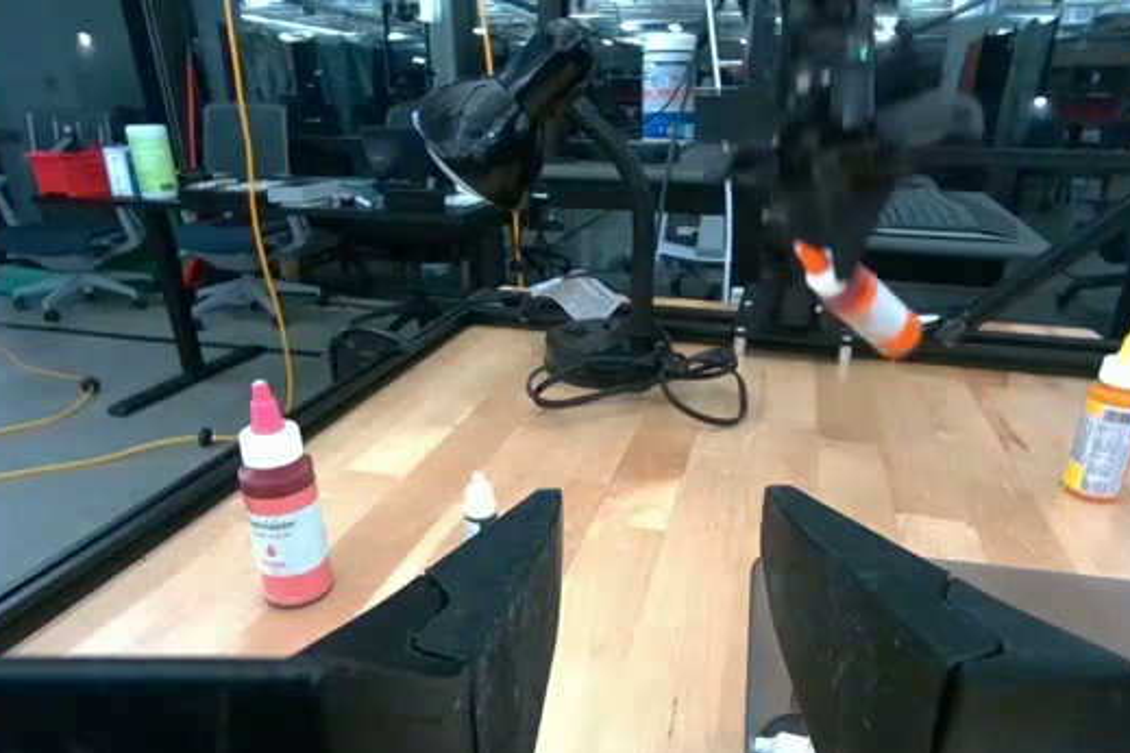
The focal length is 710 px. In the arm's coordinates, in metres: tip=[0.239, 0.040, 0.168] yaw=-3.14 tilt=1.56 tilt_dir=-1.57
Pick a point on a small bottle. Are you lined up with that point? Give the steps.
Small bottle: pixel (277, 486)
Where the gripper would land if lowered vertically: below the picture
Error right in the picture ≈ -0.167 m
Error up in the picture ≈ 0.206 m
Picture right, in the arm's axes = (cos(yaw), sin(yaw)) = (cos(-3.14), sin(-3.14)) = (-1.000, -0.002)
Picture up, in the arm's axes = (-sin(yaw), cos(yaw)) = (0.002, -1.000)
Move = error right × picture right + error up × picture up = -0.167 × (-1.000, -0.002) + 0.206 × (0.002, -1.000) = (0.167, -0.206) m
Target = tip + move = (0.239, 0.040) + (0.167, -0.206) = (0.406, -0.166) m
Distance to move = √(0.167² + (-0.206)²) = 0.265 m
Lined up (within 0.02 m)? 0.265 ≥ 0.02, so no
